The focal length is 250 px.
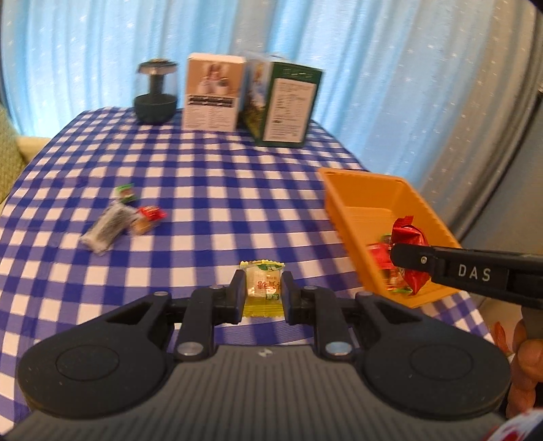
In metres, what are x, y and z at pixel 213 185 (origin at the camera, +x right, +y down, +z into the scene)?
(-0.089, -0.050, 0.434)

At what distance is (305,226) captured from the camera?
0.402m

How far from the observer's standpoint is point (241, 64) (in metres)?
0.513

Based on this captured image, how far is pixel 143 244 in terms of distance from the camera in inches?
12.22

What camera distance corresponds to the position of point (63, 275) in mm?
239

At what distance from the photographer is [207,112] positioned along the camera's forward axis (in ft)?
1.891

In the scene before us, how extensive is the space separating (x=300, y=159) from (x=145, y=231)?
377 mm

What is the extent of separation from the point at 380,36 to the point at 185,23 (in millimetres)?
678

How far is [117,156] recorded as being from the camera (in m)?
0.444

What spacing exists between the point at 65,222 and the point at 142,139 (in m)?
0.292

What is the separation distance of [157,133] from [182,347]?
593 millimetres

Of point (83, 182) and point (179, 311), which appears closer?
point (179, 311)

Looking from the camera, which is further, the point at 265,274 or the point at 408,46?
the point at 408,46

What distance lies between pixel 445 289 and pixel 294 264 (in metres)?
0.213

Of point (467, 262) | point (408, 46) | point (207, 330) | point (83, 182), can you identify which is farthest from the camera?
point (408, 46)

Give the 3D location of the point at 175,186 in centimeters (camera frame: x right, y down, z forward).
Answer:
(-15.3, -4.8, 41.3)

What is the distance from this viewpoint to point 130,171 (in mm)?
415

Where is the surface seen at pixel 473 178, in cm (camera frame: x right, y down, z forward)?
(100.2, -17.2, 90.2)

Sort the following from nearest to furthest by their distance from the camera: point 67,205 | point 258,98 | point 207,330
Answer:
point 207,330 < point 67,205 < point 258,98

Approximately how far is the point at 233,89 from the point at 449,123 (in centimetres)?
96.6

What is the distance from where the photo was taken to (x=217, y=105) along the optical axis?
1.865ft

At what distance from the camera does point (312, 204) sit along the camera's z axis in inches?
17.76

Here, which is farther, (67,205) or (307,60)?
(307,60)
